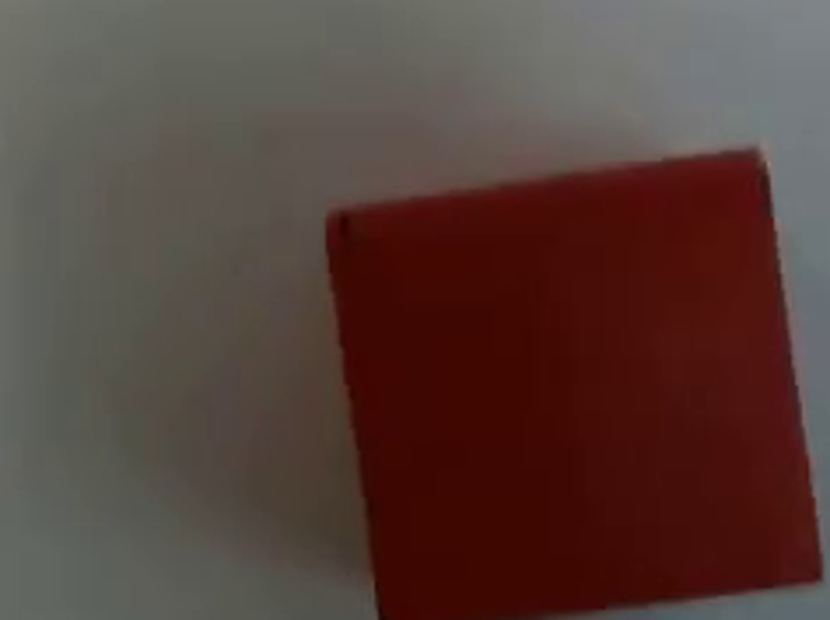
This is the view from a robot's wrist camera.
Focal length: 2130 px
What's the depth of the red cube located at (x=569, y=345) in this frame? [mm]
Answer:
~225 millimeters
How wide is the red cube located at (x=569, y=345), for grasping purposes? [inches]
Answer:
~1.8 inches
